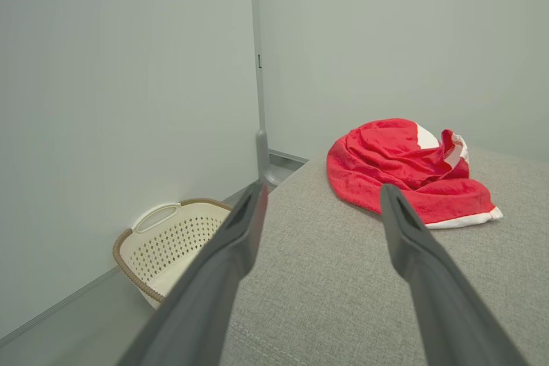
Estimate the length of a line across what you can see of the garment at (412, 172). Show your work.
Actual size ≈ 21.1 cm
Edges: (328, 152), (488, 190)
Apparent size = √((488 − 328)² + (190 − 152)²) = 164 px
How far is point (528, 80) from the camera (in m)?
0.68
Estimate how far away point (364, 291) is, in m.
0.25
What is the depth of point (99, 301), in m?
0.58
